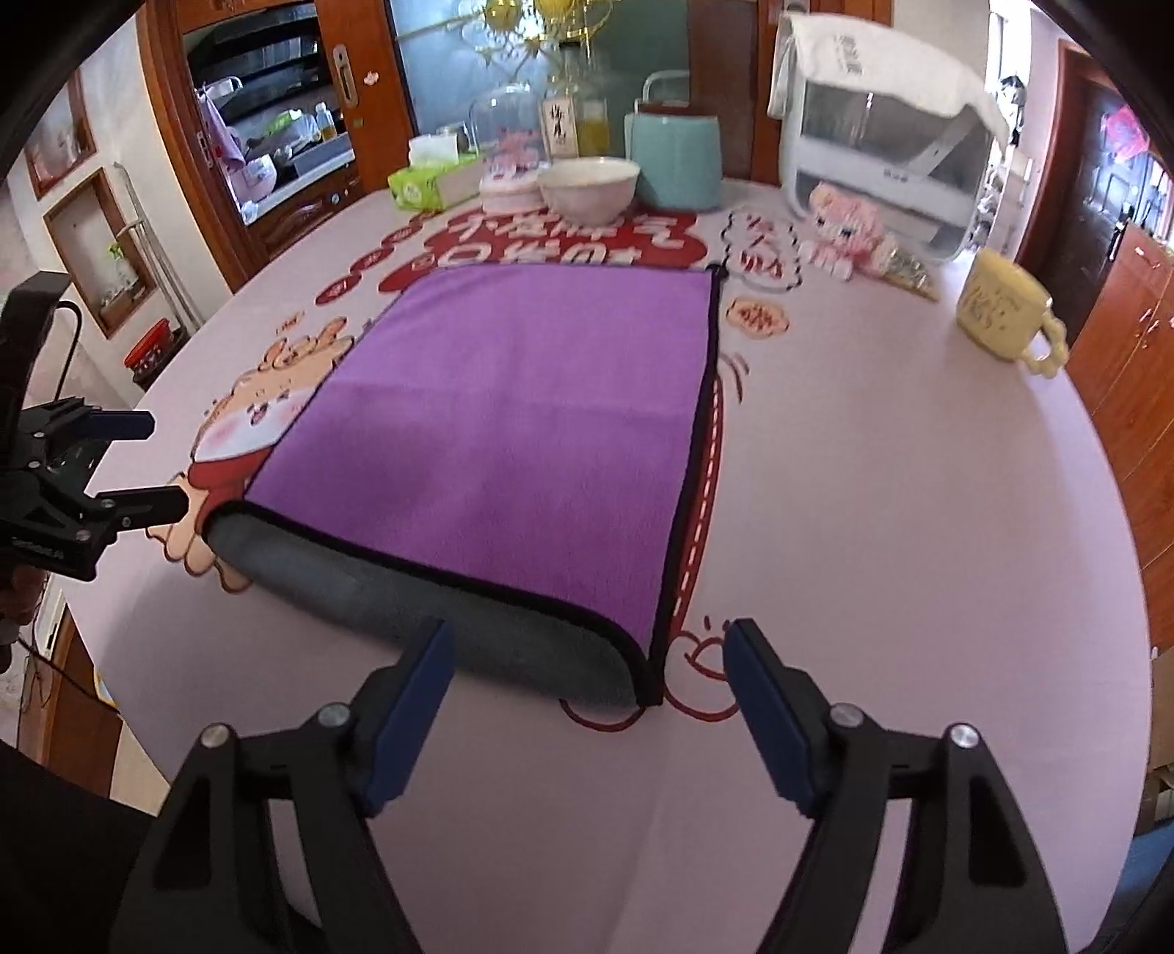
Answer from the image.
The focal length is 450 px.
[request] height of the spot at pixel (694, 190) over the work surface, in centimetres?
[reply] It's 3.2 cm up.
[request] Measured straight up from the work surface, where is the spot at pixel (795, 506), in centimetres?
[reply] Its height is 0.0 cm.
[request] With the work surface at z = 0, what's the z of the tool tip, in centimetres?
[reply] The tips are 6.4 cm up.
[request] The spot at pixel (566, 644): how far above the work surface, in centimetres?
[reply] It's 1.6 cm up.
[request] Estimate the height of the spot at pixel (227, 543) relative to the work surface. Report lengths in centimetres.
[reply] It's 1.6 cm up.
